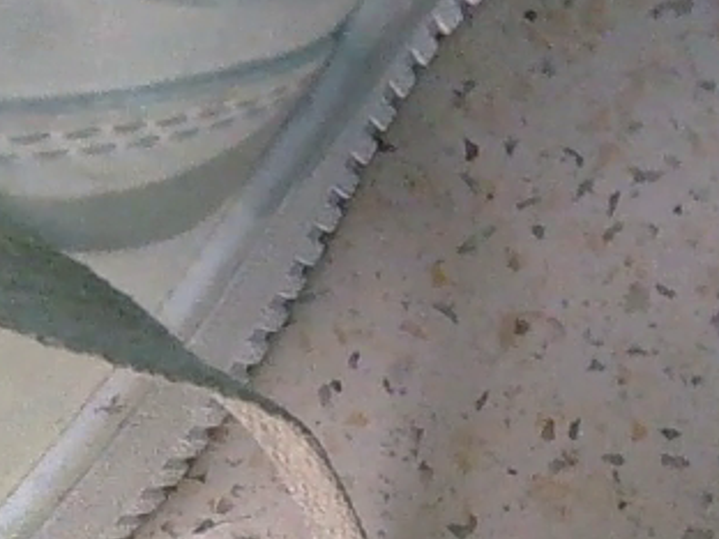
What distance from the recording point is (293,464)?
4.34 inches

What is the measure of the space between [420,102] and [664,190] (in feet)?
0.11

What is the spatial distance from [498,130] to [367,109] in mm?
17

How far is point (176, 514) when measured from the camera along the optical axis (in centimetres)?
12.0

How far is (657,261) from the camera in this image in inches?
4.17

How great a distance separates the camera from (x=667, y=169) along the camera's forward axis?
107 millimetres

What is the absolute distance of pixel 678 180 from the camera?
0.11m

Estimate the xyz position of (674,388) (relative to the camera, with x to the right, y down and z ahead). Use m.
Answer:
(0.037, 0.014, 0.103)

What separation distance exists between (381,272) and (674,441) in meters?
0.04

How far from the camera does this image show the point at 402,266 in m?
0.12

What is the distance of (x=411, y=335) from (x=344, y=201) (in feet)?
0.06

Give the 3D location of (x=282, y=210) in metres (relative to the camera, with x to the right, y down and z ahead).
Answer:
(-0.010, -0.007, 0.116)

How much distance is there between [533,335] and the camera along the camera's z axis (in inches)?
4.30

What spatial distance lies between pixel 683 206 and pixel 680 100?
1.3 cm

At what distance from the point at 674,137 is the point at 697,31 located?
0.01 m

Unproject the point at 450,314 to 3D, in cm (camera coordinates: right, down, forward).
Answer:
(1.1, 0.6, 11.3)

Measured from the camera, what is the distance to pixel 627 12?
11.1 cm

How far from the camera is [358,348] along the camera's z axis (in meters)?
0.12
